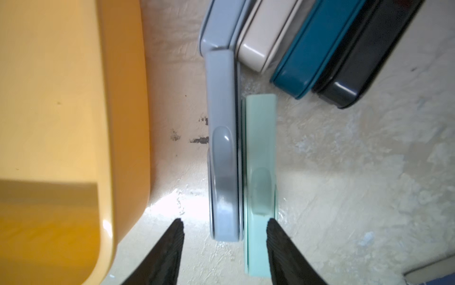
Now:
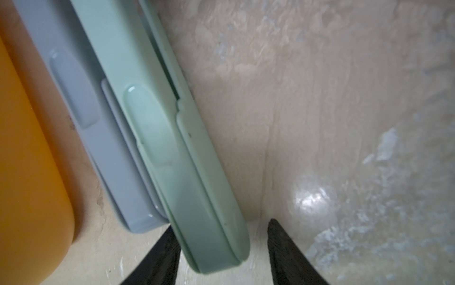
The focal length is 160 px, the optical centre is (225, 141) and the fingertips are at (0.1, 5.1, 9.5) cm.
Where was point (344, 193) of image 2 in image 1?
[333, 254]
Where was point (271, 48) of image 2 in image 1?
[330, 160]
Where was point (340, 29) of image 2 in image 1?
[370, 170]
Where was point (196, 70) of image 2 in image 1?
[280, 148]
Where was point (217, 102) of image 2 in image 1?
[285, 173]
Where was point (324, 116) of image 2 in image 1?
[341, 210]
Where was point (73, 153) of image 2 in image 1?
[164, 155]
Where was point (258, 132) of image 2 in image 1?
[301, 201]
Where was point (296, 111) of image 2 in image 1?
[328, 200]
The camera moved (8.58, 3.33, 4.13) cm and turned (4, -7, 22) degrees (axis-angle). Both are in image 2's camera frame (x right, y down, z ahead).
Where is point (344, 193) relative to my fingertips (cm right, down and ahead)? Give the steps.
Same point in image 1: (333, 254)
Lens distortion: small, but non-square pixels can throw off triangulation
Depth by eye ≈ 9.0 cm
Right of the camera ≈ 6.8 cm
Down from the camera ≈ 2.8 cm
Offset = (right, down, depth) - fingertips = (6.8, 2.8, 9.0) - (0.1, 5.1, 9.5) = (6.7, -2.3, -0.5) cm
Is that point where the fingertips would close? no
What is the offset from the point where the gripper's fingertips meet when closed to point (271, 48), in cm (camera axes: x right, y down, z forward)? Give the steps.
Same point in image 1: (330, 160)
Lens distortion: small
Corrected for the turn = (330, 160) rotated by (-4, 7, -22) degrees = (362, 125)
Shift in x = 362 - 271 = 91 px
Pixels from centre = 362 - 225 = 137 px
Depth = (focal length × move right - pixels from centre × move ahead) / shift = (160 × 8.58 - 137 × 4.13) / 91 = (1372.8 - 565.81) / 91 = 806.99 / 91 = 8.9 cm
Right of the camera ≈ 2.6 cm
Down from the camera ≈ -4.8 cm
Offset = (right, down, depth) - fingertips = (2.6, -4.8, 8.9) - (0.1, 5.1, 9.5) = (2.5, -9.9, -0.6) cm
Is that point where the fingertips would close? no
